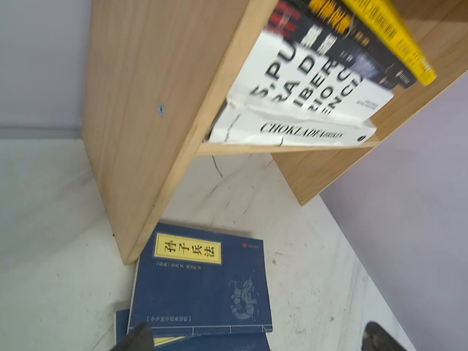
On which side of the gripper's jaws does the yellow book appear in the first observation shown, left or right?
right

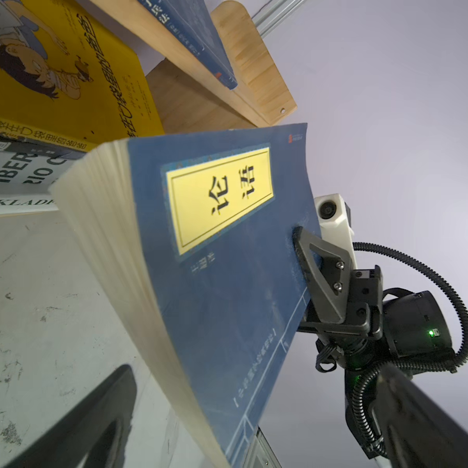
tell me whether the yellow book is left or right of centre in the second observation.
left

